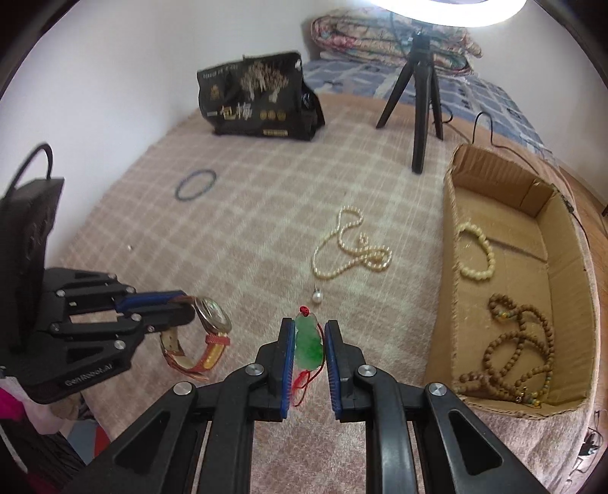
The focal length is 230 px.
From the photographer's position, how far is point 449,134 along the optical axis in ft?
1.04

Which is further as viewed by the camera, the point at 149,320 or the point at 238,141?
the point at 238,141

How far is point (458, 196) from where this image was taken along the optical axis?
0.23 meters

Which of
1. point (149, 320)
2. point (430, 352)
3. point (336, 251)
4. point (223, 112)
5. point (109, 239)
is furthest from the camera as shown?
point (223, 112)

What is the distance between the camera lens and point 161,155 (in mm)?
401

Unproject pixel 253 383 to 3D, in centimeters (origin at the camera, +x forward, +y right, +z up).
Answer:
(7.2, -1.8, -4.2)

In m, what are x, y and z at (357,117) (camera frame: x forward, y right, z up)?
(0.360, 0.092, 0.267)

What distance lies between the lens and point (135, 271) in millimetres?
246

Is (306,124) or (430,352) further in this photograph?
(306,124)

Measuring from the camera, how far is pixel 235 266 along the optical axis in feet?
0.74

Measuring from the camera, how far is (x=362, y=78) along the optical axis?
1.791 feet

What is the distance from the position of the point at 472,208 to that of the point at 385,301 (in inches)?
6.43

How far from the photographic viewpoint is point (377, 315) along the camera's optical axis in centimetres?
18.3

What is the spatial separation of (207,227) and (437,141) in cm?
37.8

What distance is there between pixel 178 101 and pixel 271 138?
381mm

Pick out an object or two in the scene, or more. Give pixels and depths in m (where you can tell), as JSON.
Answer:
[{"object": "necklace", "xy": [317, 295]}, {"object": "single green jade pendant", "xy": [309, 342], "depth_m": 0.125}, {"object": "cardboard box", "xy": [448, 288]}, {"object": "red cord", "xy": [301, 384]}]

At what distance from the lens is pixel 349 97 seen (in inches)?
16.59

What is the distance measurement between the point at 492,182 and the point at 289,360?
0.990 feet
